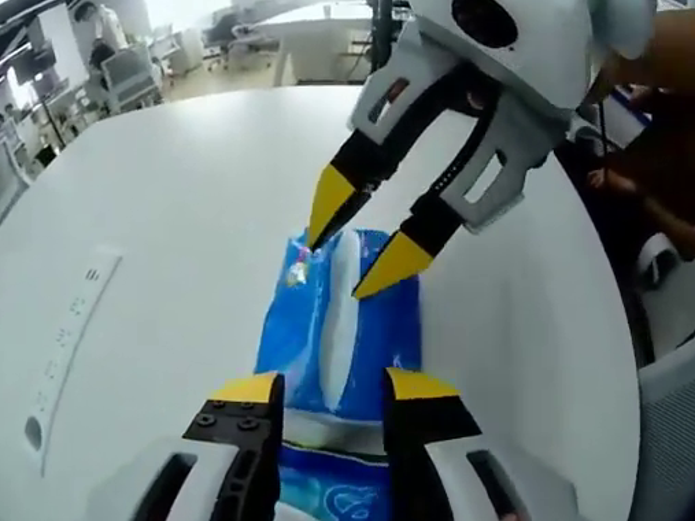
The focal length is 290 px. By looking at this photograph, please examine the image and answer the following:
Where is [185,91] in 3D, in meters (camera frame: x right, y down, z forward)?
(-1.958, -2.073, 2.705)

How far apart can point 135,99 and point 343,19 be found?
1900mm

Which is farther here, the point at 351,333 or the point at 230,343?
the point at 230,343

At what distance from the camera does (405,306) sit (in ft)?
0.577

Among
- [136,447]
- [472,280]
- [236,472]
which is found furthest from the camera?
[472,280]

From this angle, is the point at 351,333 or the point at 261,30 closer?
the point at 351,333

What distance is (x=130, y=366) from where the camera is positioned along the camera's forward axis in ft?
0.603

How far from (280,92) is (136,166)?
0.305 m

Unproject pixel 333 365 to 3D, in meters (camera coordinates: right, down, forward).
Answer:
(-0.006, 0.053, 0.141)

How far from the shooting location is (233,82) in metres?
2.659

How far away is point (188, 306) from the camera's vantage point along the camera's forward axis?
0.728 feet

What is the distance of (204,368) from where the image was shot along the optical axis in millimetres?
191

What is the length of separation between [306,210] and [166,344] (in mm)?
185

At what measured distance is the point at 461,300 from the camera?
22.6 centimetres

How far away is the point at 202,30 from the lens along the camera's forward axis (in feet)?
9.277

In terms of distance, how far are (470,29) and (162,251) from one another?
31.0 cm

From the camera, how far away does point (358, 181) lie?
5.18 inches

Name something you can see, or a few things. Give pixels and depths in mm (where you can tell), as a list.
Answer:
- person (683, 133)
- long white socket strip (66, 340)
- white round table (148, 203): 304 mm
- blue soft tissue pack (339, 320): 154 mm
